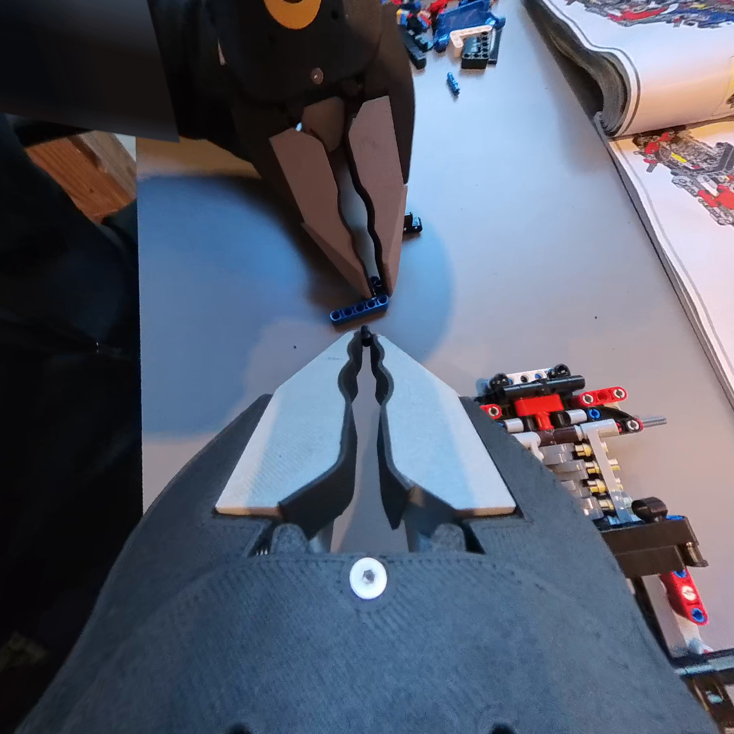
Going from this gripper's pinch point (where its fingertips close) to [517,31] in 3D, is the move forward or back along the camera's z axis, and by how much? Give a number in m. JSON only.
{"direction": "forward", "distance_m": 0.140}

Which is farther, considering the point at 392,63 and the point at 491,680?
the point at 392,63

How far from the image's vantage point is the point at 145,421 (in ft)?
0.624

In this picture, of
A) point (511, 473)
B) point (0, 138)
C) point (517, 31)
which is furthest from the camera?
point (517, 31)

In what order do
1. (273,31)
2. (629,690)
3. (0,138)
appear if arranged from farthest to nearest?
(0,138) > (273,31) > (629,690)

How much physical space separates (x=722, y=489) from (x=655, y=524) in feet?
0.312

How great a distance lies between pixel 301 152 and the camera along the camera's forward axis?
0.160m

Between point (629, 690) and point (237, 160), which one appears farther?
point (237, 160)

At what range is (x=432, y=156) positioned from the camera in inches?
9.80

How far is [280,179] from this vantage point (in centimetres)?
16.3

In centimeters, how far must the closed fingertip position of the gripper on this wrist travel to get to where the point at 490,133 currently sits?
22.9

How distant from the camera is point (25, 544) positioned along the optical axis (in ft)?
0.646

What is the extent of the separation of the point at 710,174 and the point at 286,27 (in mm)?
297

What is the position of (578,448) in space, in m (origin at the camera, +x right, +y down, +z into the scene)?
(0.099, 0.038, 0.145)

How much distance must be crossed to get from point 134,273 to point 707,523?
1.395 feet

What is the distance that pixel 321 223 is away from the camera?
0.174 m

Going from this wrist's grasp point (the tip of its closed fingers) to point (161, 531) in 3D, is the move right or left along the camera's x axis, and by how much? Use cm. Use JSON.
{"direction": "left", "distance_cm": 4.0}

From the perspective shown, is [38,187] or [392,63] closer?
[392,63]

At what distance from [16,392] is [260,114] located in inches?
8.14

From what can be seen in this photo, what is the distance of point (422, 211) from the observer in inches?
9.14

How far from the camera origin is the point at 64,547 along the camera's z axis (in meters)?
0.219

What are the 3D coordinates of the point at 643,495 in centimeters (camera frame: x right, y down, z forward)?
(14.8, 6.9, 16.5)

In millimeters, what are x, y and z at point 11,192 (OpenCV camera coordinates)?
(-225, -111, 195)

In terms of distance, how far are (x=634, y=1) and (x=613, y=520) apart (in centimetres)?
43.0

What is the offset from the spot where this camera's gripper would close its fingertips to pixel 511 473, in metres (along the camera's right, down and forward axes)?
(0.034, 0.039, -0.081)

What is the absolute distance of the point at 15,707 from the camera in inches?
8.97

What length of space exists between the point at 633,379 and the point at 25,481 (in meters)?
0.370
